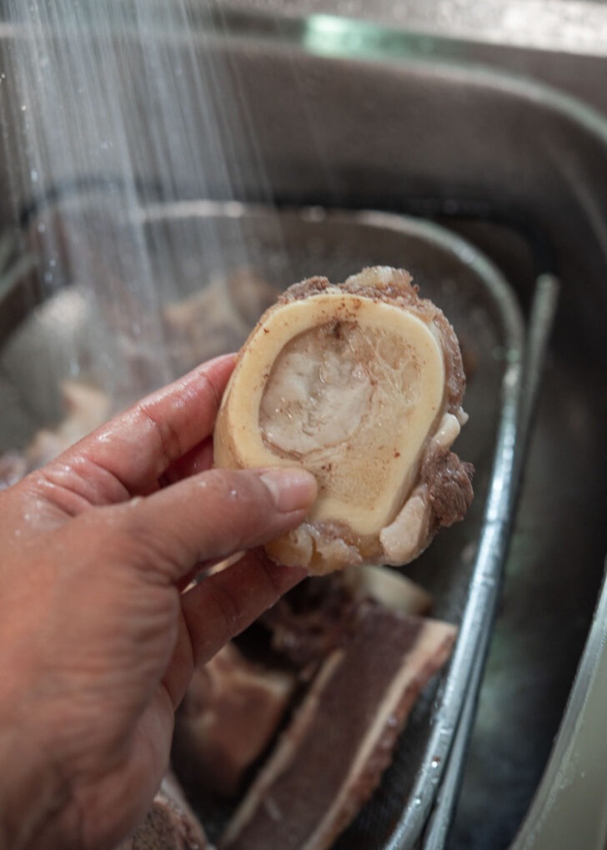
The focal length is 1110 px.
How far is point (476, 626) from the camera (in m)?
0.377
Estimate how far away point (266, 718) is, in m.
0.427
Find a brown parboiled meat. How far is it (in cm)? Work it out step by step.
Pixel: (354, 417)
Edge pixels: (327, 279), (378, 563)
Size in pixels = √((378 - 327)² + (563 - 279)²) = 289 px
Actual size ≈ 8.2 cm
Depth = focal length · actual size / size in pixels = 1110 · 8.2 / 289 = 31.5 cm
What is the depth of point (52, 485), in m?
0.318
